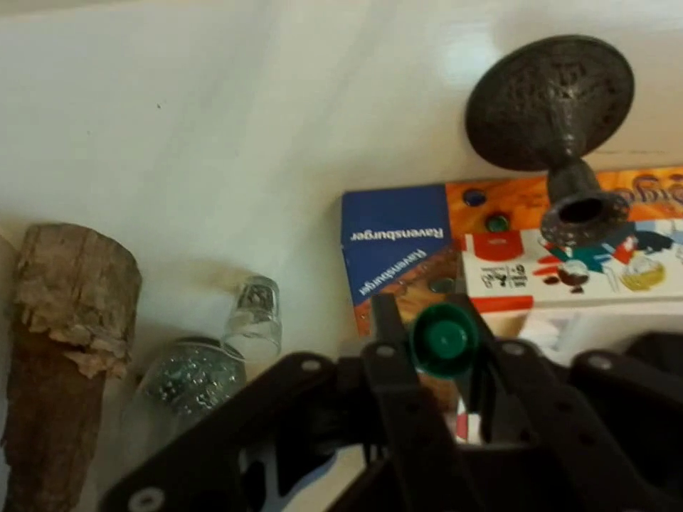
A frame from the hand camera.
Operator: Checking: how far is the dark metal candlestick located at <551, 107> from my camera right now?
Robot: Roughly 29.0 cm.
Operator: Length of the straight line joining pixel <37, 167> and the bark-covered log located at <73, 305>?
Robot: Best guess: 10.0 cm.
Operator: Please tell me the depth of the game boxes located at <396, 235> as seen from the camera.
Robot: I'd estimate 33.7 cm.
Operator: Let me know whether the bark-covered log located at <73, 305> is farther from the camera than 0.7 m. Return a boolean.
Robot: False
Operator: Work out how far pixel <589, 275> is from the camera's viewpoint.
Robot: About 29.1 cm.
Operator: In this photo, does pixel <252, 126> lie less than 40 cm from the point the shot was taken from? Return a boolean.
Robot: True
